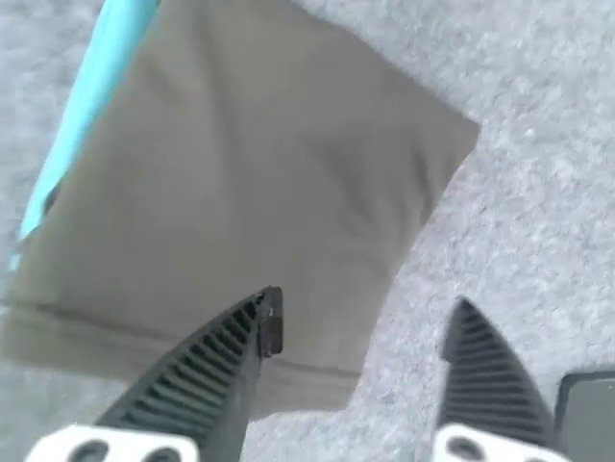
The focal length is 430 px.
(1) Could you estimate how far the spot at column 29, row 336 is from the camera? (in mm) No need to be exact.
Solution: 157 millimeters
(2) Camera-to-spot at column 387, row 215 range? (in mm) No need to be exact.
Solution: 200 millimeters
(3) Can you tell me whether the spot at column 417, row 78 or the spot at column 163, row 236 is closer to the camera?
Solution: the spot at column 163, row 236
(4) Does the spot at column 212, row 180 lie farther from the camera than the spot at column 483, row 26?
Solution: nope
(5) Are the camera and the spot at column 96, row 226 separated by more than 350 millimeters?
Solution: nope
